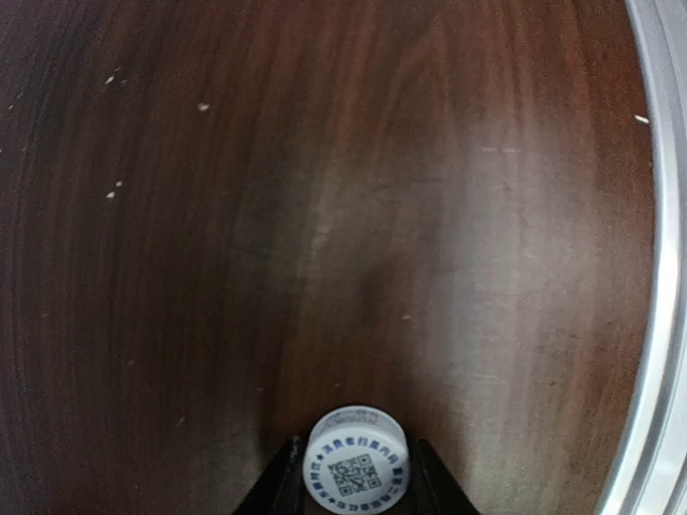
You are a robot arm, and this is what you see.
From the viewpoint of this photo, the small white bottle cap @ 357,467 is 0.08 metres away.
The scene depth at the pale metal rail @ 664,322 is 0.09 metres.
Relative to the camera, pixel 572,475 sits at a depth of 0.09 metres.
The distance from the camera to pixel 50,281 comes out to 0.10 metres.
The distance from the camera to pixel 122,318 comes out to 0.10 metres.
In this image, the depth of pixel 315,250 is roughly 0.10 metres.
